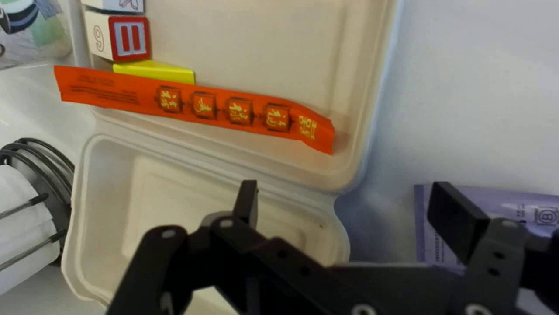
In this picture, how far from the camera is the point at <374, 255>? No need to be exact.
It's roughly 24 cm from the lens.
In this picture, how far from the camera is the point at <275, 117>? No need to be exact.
It's roughly 23 cm from the lens.
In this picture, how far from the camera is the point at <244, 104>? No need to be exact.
It's roughly 23 cm from the lens.
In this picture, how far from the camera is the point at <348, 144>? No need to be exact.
It's roughly 22 cm from the lens.
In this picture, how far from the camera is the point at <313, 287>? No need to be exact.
It's roughly 8 cm from the lens.
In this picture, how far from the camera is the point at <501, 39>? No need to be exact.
It's roughly 17 cm from the lens.
